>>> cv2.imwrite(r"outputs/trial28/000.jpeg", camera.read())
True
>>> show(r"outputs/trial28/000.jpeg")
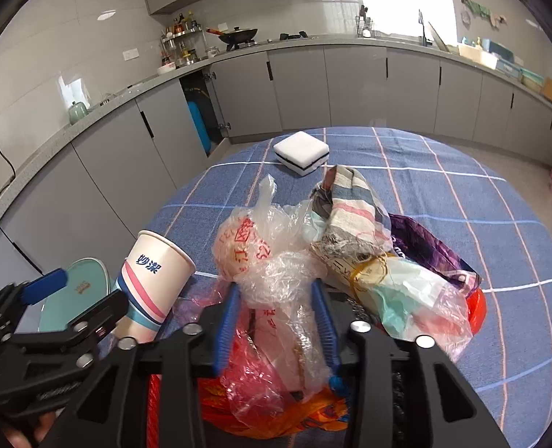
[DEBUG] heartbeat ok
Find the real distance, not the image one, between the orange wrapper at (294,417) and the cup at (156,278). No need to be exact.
The estimated distance from the cup at (156,278) to the orange wrapper at (294,417) is 13 cm.
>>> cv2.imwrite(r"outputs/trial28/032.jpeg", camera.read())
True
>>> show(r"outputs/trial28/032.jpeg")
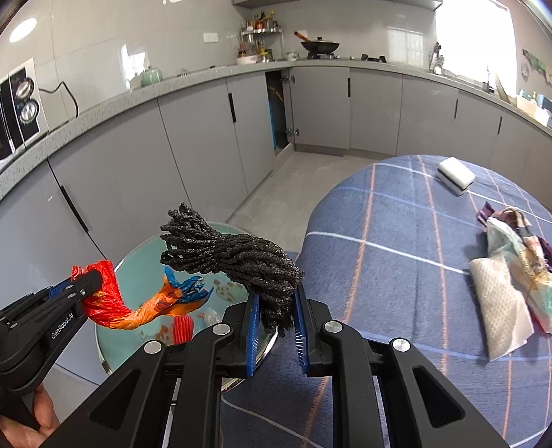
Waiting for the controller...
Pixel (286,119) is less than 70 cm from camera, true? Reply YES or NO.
NO
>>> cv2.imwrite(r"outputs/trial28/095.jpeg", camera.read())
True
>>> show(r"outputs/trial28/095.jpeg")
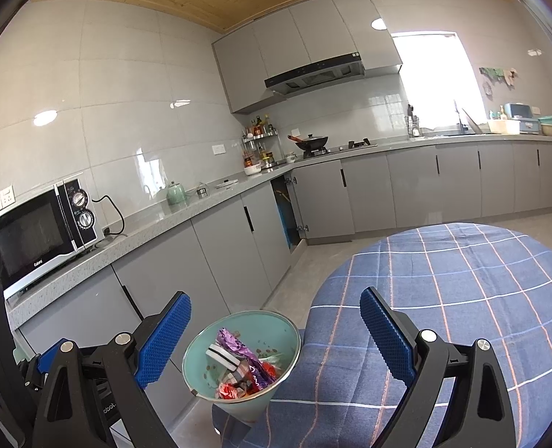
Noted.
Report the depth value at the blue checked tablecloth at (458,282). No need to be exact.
Measured from the camera, the blue checked tablecloth at (458,282) is 30 cm away.
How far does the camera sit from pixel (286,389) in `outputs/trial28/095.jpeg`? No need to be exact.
The image puts pixel (286,389) in `outputs/trial28/095.jpeg` at a depth of 25 cm.
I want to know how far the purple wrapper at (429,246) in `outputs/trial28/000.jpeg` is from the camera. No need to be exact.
The depth of the purple wrapper at (429,246) in `outputs/trial28/000.jpeg` is 14 cm.
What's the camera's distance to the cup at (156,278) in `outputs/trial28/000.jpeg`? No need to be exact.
From the lens, the cup at (156,278) in `outputs/trial28/000.jpeg` is about 15 cm away.
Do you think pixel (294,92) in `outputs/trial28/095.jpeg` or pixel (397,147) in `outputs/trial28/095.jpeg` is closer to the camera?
Between pixel (294,92) in `outputs/trial28/095.jpeg` and pixel (397,147) in `outputs/trial28/095.jpeg`, the one more in the foreground is pixel (397,147) in `outputs/trial28/095.jpeg`.
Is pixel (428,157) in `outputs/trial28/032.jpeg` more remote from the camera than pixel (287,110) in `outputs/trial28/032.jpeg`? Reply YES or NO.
NO
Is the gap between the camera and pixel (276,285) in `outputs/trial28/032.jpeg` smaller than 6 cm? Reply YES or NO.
NO
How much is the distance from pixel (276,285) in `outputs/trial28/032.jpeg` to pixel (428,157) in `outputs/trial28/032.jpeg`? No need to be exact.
Pixel (276,285) in `outputs/trial28/032.jpeg` and pixel (428,157) in `outputs/trial28/032.jpeg` are 41 cm apart.
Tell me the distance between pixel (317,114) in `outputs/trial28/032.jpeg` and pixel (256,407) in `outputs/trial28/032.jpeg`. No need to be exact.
Going straight from pixel (317,114) in `outputs/trial28/032.jpeg` to pixel (256,407) in `outputs/trial28/032.jpeg` covers 177 cm.
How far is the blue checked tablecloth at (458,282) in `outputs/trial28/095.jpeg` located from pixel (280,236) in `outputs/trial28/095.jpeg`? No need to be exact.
As the crow flies, the blue checked tablecloth at (458,282) in `outputs/trial28/095.jpeg` to pixel (280,236) in `outputs/trial28/095.jpeg` is 134 cm.
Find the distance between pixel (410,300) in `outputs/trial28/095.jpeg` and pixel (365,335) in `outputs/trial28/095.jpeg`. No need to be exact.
The Euclidean distance from pixel (410,300) in `outputs/trial28/095.jpeg` to pixel (365,335) in `outputs/trial28/095.jpeg` measures 11 cm.
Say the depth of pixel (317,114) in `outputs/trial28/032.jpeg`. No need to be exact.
The range from the camera to pixel (317,114) in `outputs/trial28/032.jpeg` is 156 cm.
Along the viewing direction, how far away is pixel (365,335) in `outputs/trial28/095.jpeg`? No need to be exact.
Measured from the camera, pixel (365,335) in `outputs/trial28/095.jpeg` is 28 cm away.
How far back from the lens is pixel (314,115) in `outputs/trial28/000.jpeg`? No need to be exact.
Measured from the camera, pixel (314,115) in `outputs/trial28/000.jpeg` is 152 cm away.
